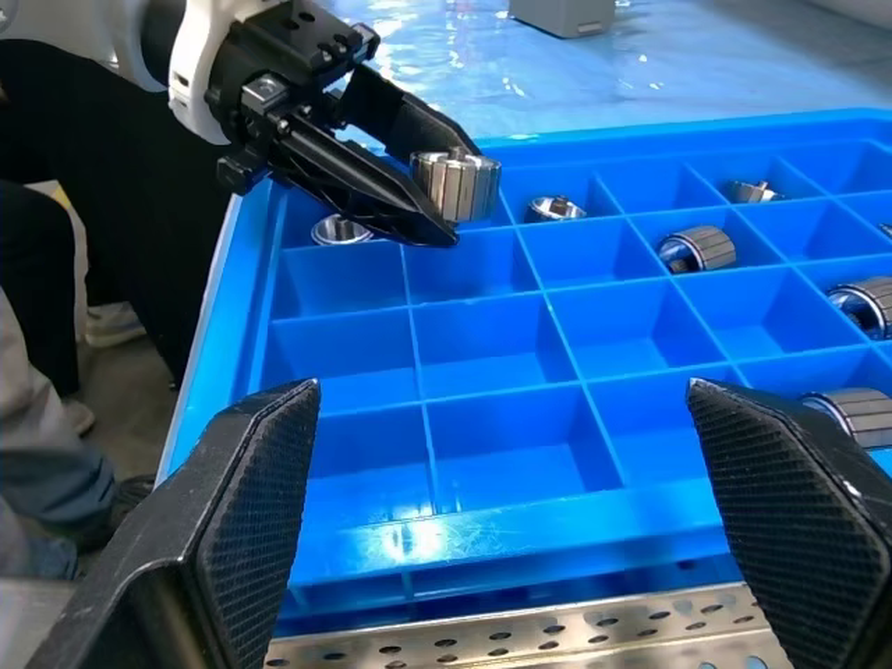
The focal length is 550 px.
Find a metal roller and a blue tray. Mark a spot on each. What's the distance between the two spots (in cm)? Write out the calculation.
Metal roller: at (460, 181), depth: about 19.5 cm
Blue tray: at (506, 460), depth: about 19.9 cm
Offset across the image: about 10.2 cm
Depth offset = 19.9 - 19.5 = 0.4 cm
Total distance = sqrt(offset across the image^2 + depth offset^2) = sqrt(10.2^2 + 0.4^2) = 10.2 cm
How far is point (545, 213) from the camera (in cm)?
27.9
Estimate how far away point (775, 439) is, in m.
0.076
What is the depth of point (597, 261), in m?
0.274
